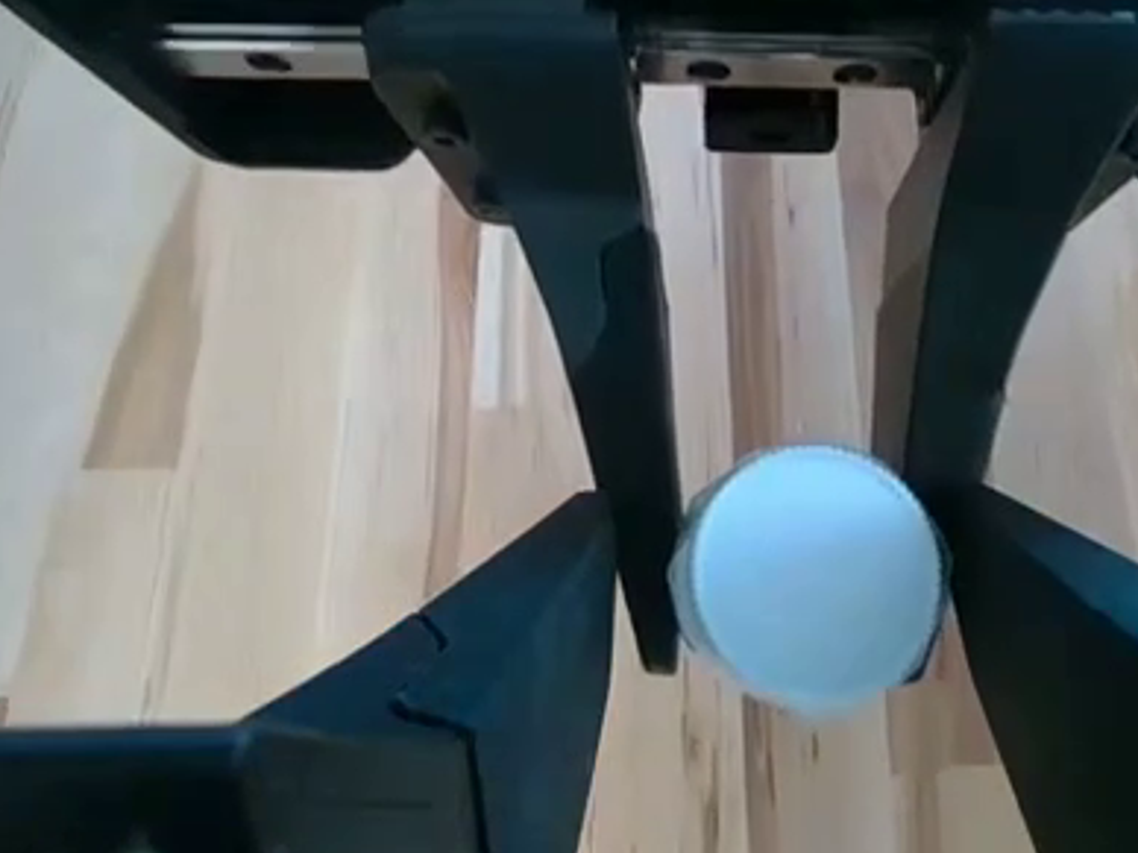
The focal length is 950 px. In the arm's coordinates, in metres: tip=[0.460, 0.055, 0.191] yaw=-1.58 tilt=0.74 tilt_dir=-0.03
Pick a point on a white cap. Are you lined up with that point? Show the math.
White cap: pixel (810, 555)
Where the gripper would land if lowered straight down: (800, 525)
Offset right in the image: about -0.002 m
Offset up in the image: about -0.007 m
Image right, in the arm's axes = (cos(yaw), sin(yaw)) = (cos(-1.58), sin(-1.58)) = (-0.009, -1.000)
Image up, in the arm's axes = (-sin(yaw), cos(yaw)) = (1.000, -0.009)
Move = offset right * image right + offset up * image up = -0.002 * (-0.009, -1.000) + (-0.007) * (1.000, -0.009) = (-0.007, 0.002) m
Goal = tip + move = (0.460, 0.055) + (-0.007, 0.002) = (0.453, 0.057) m
Length of the move = sqrt((-0.007)^2 + 0.002^2) = 0.007 m
Lined up (within 0.02 m)? 0.007 < 0.02, so yes
